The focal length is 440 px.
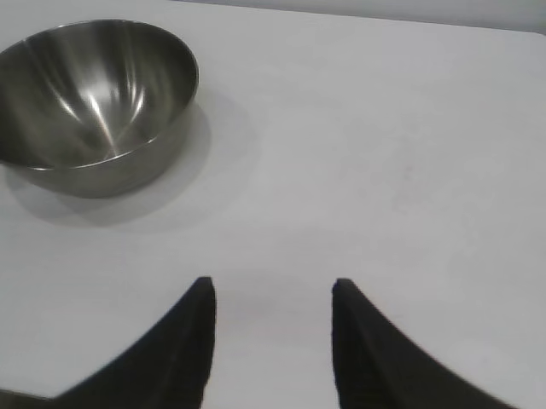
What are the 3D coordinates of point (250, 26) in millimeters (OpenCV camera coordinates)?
(-36, -239, 624)

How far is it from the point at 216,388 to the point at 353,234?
6.86 inches

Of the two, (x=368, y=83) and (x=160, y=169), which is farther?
(x=368, y=83)

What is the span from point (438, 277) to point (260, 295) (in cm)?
15.1

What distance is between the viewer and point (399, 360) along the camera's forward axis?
0.081 metres

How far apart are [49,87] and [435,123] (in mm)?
420

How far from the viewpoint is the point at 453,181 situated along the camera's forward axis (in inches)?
17.31

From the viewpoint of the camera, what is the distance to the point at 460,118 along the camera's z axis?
1.635ft

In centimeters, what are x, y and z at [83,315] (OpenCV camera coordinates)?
(-15.4, 9.6, 35.2)

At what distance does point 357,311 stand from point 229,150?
0.381 m

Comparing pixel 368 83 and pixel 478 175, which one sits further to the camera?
pixel 368 83

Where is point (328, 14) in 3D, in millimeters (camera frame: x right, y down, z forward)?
(78, -265, 646)

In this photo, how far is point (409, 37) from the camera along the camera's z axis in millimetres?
605

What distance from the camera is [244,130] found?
0.487 m

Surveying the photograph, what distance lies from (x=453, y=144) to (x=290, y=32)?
0.280 metres

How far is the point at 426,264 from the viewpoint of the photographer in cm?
38.1

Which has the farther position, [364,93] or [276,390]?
[364,93]

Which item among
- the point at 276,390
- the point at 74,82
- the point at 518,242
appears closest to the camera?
the point at 276,390

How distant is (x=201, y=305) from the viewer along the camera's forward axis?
0.101 metres

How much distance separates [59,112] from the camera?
18.63 inches

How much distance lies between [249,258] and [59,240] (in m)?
0.172

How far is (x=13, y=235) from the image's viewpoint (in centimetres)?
39.9

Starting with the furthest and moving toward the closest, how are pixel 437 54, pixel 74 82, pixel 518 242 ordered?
1. pixel 437 54
2. pixel 74 82
3. pixel 518 242
